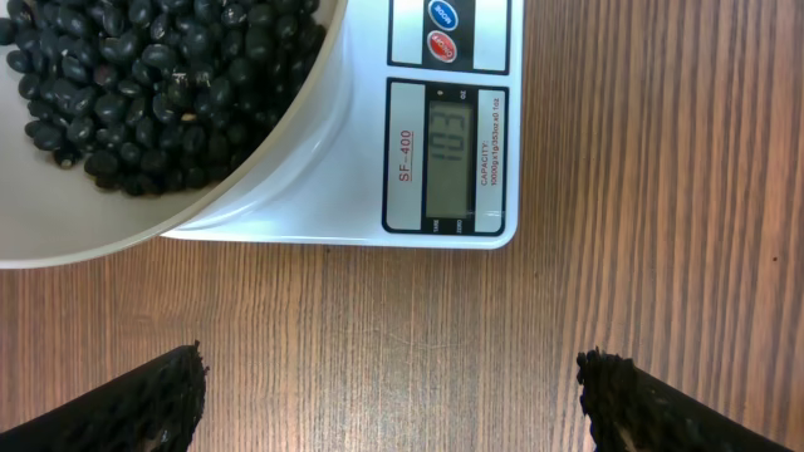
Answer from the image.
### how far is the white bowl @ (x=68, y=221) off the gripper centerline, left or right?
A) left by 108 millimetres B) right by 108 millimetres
A

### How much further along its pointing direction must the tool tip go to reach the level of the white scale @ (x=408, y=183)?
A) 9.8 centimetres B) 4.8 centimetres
A

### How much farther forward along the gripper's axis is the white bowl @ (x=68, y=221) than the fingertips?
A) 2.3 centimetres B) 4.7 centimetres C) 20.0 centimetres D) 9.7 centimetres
B

